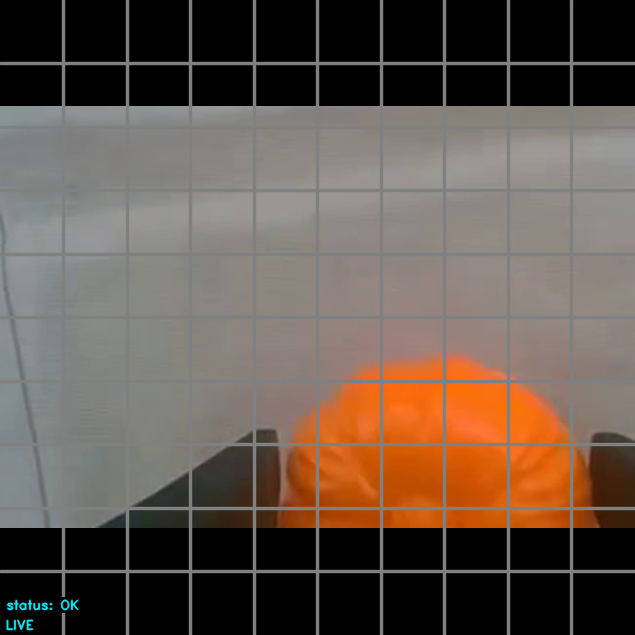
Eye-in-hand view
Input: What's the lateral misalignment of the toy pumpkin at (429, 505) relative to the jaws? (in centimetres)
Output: 0.4cm left
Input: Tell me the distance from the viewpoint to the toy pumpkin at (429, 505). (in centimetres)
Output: 9.6cm
